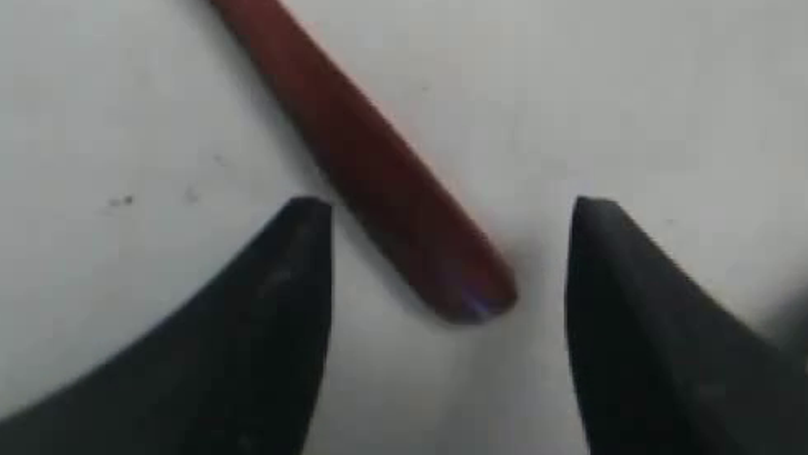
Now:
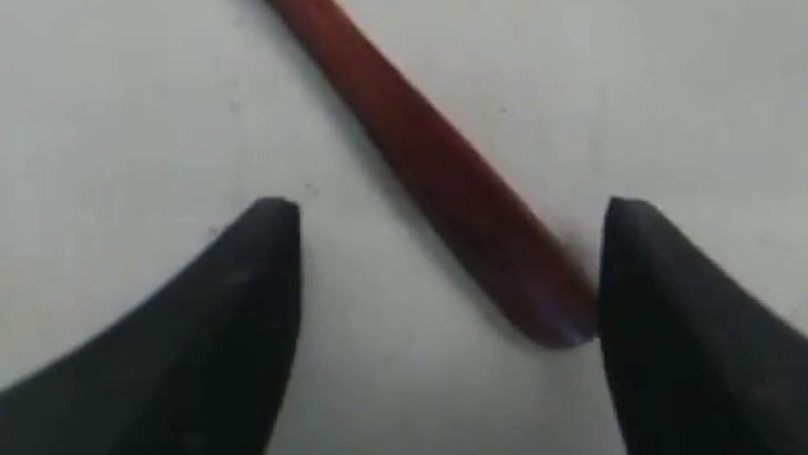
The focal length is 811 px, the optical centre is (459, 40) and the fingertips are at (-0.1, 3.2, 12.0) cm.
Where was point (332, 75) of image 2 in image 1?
[249, 47]
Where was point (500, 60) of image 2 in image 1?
[421, 39]
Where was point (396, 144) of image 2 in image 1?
[312, 119]
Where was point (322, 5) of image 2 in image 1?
out of view
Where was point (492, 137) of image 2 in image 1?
[409, 115]
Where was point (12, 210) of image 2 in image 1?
out of view
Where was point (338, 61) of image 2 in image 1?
[258, 35]
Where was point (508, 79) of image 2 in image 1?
[428, 59]
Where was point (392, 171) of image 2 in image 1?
[306, 146]
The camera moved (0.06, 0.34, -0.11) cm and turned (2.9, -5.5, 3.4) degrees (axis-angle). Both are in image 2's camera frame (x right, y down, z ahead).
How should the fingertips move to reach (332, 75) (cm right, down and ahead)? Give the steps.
Match in image 1: (249, 47)
Lens distortion: small
With the camera's turn undone = (249, 47) rotated by (-2.9, 5.5, -3.4) degrees = (332, 98)
Shift in y = 98 - 75 = 23 px
Pixels from centre = 98 - 40 = 58 px
Depth = (focal length * move down - pixels from centre * move ahead) / shift = (811 * 0.34 - 58 * (-0.11)) / 23 = (275.74 - (-6.38)) / 23 = 282.12 / 23 = 12.3 cm
Right of the camera = (x - centre x) * depth / focal length = (332 - 459) * 12.3 / 811 = -1.9 cm
Down from the camera = (y - centre y) * depth / focal length = (75 - 40) * 12.3 / 811 = 0.5 cm
From the fingertips = (right, down, depth) - fingertips = (-1.9, 0.5, 12.3) - (-0.1, 3.2, 12.0) = (-1.8, -2.7, 0.3) cm
If I closed now, would that point be between the fingertips? no
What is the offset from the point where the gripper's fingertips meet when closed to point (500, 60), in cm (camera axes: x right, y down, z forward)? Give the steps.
Match in image 1: (421, 39)
Lens distortion: small
With the camera's turn undone = (421, 39) rotated by (-2.9, 5.5, -3.4) degrees = (500, 80)
Shift in y = 80 - 60 = 20 px
Pixels from centre = 80 - 40 = 40 px
Depth = (focal length * move down - pixels from centre * move ahead) / shift = (811 * 0.34 - 40 * (-0.11)) / 20 = (275.74 - (-4.4)) / 20 = 280.14 / 20 = 14.0 cm
Right of the camera = (x - centre x) * depth / focal length = (500 - 459) * 14.0 / 811 = 0.7 cm
Down from the camera = (y - centre y) * depth / focal length = (60 - 40) * 14.0 / 811 = 0.3 cm
From the fingertips = (right, down, depth) - fingertips = (0.7, 0.3, 14.0) - (-0.1, 3.2, 12.0) = (0.8, -2.9, 2.0) cm
If I closed now, would that point be between the fingertips? no
